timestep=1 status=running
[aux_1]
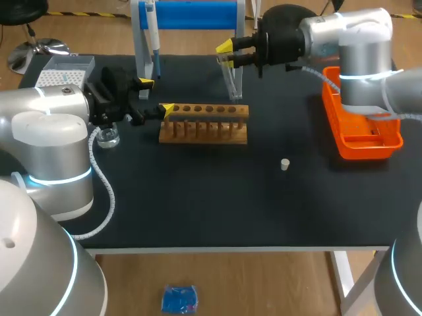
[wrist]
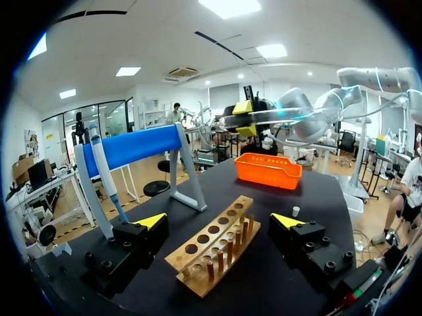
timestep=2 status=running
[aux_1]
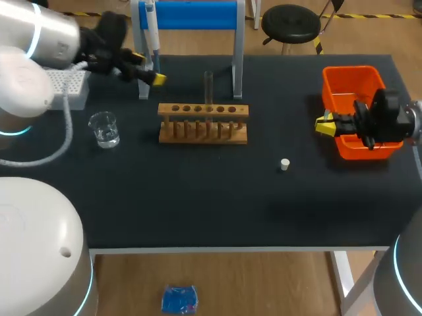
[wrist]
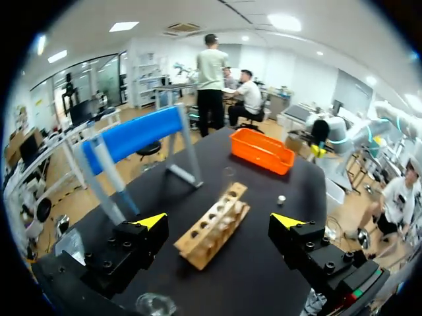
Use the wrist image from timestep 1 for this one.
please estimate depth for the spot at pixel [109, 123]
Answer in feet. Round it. Around 14 ft.
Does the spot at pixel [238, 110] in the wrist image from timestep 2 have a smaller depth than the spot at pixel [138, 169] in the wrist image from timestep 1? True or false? True.
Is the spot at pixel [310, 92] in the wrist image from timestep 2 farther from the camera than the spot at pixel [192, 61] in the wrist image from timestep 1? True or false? True.
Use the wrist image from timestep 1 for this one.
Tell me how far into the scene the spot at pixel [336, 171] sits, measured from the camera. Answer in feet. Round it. Around 8 ft.
